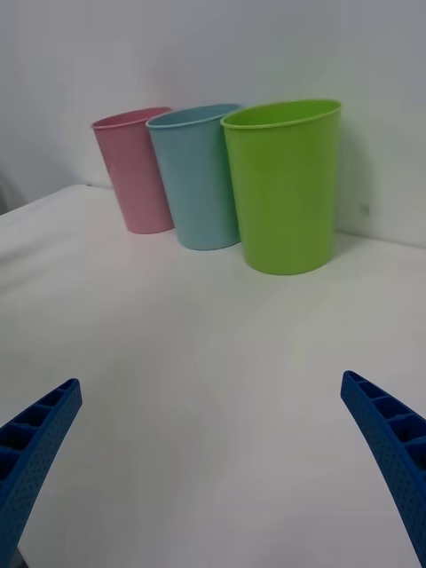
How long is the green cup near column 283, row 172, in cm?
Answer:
26.4 cm
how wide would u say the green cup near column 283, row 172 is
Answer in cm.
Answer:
14.2 cm
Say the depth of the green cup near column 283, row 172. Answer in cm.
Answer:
44.7 cm
